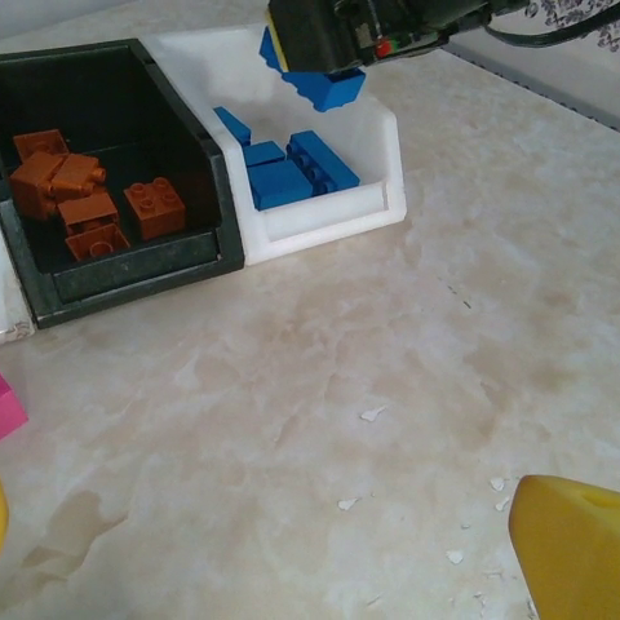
Alignment check: must the blue lego at x=323, y=168 move left or right in the picture to be in line with the fixed gripper?
Left.
Toward which side of the frame must the blue lego at x=323, y=168 be moved to get to the black container at x=105, y=93? Say left or right.
Left.
